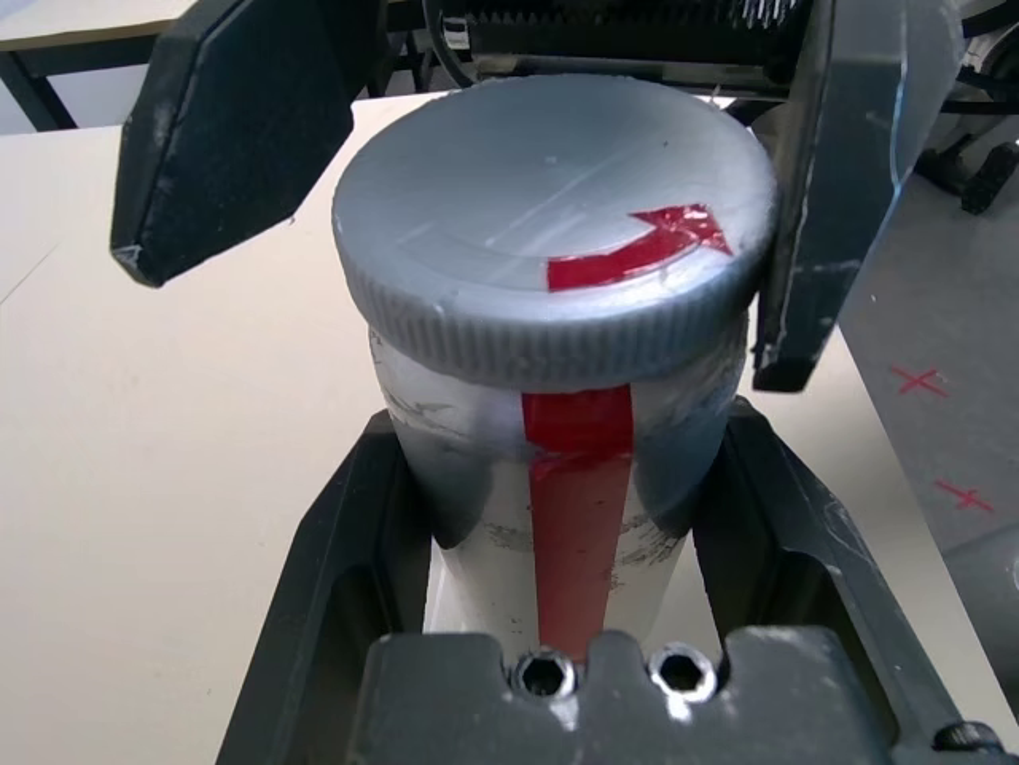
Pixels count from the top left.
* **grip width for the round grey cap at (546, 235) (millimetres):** 54
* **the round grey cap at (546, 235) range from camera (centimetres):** 8
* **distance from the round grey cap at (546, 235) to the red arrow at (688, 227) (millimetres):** 17
